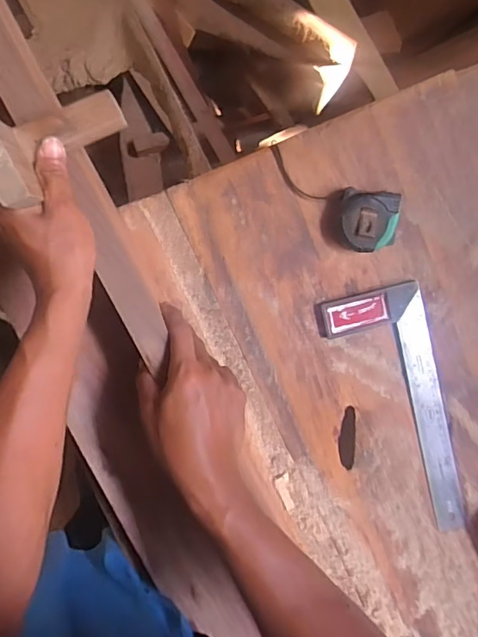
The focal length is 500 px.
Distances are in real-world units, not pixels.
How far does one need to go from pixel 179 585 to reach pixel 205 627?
5.2 centimetres

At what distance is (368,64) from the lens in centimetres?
87.7

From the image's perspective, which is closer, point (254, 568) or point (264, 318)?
point (254, 568)

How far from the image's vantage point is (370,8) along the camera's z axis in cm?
93.5

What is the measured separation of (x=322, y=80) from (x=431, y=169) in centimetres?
34.7

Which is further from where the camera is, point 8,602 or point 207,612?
point 207,612

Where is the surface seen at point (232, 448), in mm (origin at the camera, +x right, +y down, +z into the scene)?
(-3, 104, 467)

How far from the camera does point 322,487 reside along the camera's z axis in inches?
24.88

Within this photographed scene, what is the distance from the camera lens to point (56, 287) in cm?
40.2

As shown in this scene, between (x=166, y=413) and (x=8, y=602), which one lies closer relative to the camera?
(x=8, y=602)

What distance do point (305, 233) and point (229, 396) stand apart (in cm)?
20.8

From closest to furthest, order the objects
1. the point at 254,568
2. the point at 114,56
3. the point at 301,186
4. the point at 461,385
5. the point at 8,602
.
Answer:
the point at 8,602
the point at 254,568
the point at 301,186
the point at 461,385
the point at 114,56

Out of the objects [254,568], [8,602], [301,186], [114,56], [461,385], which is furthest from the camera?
[114,56]

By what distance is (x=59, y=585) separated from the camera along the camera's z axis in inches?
21.70

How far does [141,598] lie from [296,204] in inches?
17.27

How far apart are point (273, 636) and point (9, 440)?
0.249m

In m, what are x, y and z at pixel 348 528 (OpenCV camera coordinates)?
(0.132, 0.235, 0.647)

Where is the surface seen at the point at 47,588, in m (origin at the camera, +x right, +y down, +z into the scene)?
(-0.175, 0.240, 0.546)

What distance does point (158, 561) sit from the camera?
0.599 metres

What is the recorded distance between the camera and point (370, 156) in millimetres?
557

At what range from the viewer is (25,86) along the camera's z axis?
0.419 meters

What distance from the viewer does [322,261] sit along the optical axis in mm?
578

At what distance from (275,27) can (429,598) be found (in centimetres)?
91.4
